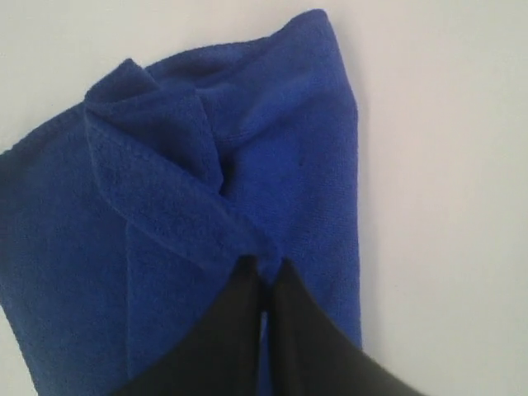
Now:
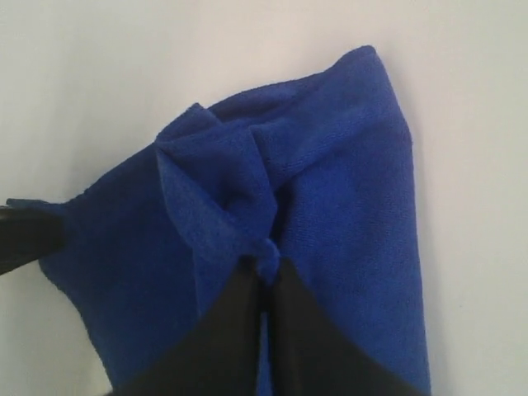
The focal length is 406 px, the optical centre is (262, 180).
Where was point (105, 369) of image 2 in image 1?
[24, 347]
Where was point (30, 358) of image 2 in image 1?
out of view
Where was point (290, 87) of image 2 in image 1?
[235, 48]
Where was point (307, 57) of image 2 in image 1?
[254, 16]
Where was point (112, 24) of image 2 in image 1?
out of view
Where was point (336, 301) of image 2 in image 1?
hidden
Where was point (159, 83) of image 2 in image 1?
[90, 36]
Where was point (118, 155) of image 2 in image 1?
[41, 114]
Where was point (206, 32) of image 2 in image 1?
out of view
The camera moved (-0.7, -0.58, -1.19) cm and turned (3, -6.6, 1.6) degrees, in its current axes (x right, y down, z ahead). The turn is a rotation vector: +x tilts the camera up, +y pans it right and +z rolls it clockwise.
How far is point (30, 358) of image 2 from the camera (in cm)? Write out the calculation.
Same point in image 1: out of view, so can't triangulate
Depth by eye: about 26.7 cm
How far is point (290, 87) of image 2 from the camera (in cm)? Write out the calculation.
Same point in image 1: (235, 48)
Lens distortion: small
Without the rotation = (235, 48) rotated by (-3, 6.6, -1.6) degrees = (279, 71)
Parallax in y = 71 - 87 = -16 px
Pixels from centre = 71 - 180 = -109 px
Depth = (focal length * move down - pixels from centre * move ahead) / parallax = (406 * (-0.58) - (-109) * (-1.19)) / (-16) = (-235.48 - 129.71) / (-16) = -365.19 / (-16) = 22.8 cm
